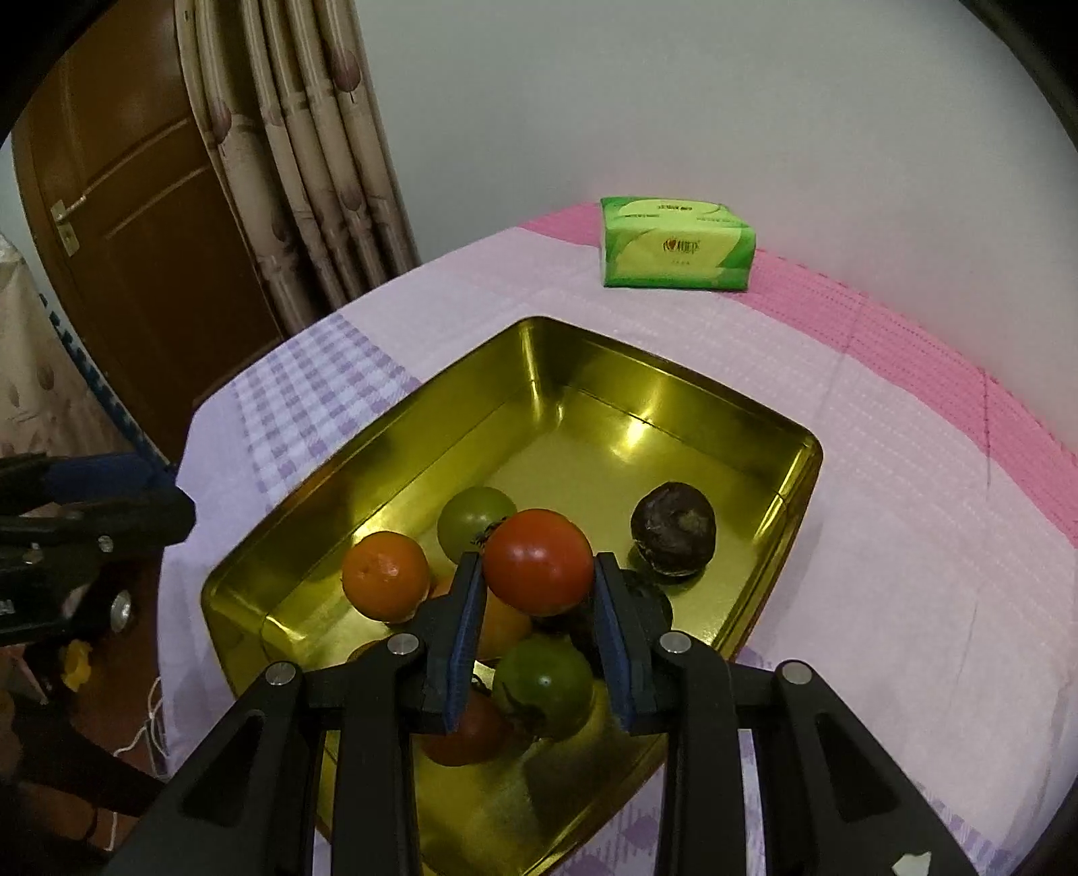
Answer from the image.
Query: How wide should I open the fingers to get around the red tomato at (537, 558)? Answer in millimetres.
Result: I'd put it at 31 mm.
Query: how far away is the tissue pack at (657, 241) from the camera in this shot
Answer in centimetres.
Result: Around 29.8 cm.
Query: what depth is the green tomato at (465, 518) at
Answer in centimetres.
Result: Close to 16.8 cm.
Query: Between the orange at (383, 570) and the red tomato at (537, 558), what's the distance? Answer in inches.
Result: Straight line: 3.1 in.
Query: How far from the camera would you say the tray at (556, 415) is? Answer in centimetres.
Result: 24.0 cm from the camera.
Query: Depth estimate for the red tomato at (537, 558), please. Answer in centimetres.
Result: Close to 10.7 cm.
